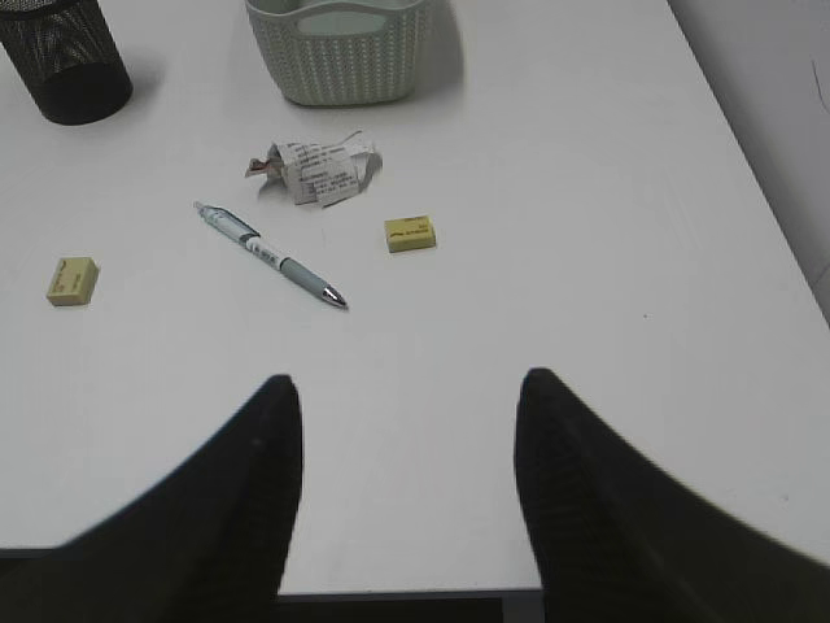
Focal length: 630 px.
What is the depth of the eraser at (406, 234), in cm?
43.3
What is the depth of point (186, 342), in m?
0.400
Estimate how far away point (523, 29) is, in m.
0.604
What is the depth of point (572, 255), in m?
0.438
